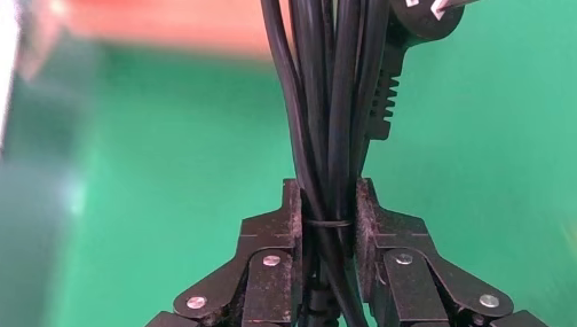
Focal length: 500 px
The camera sees pixel (289, 225) at a depth of 14 centimeters.
The distance from the camera to pixel (441, 92) comes out to 28 centimeters.
The camera is separated from pixel (483, 20) by 27 centimeters.
The picture puts pixel (92, 249) at a depth of 40 centimeters.
Along the camera's viewing axis, pixel (314, 26) is 14 centimeters out.
